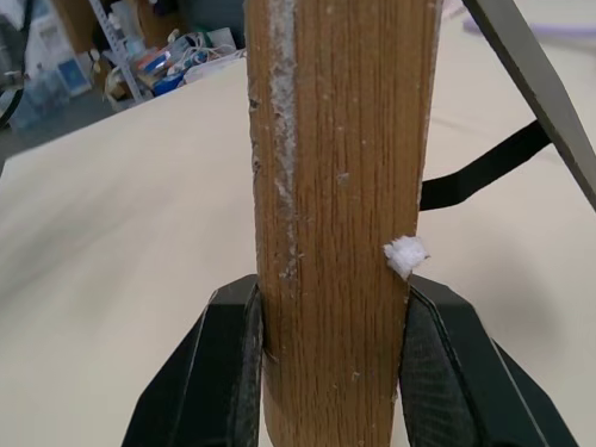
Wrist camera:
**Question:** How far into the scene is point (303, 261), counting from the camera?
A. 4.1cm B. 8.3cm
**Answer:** B. 8.3cm

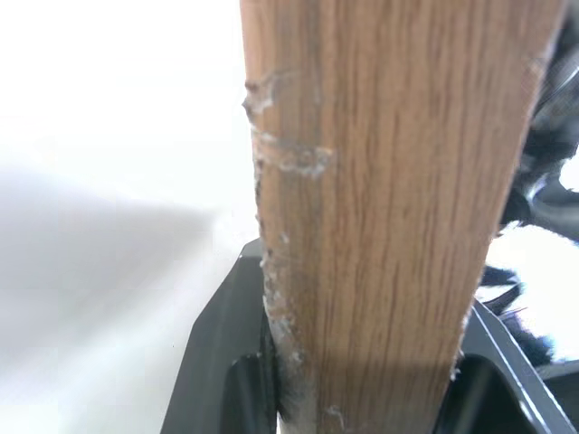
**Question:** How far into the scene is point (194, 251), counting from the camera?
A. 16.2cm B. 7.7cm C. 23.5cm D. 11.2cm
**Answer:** A. 16.2cm

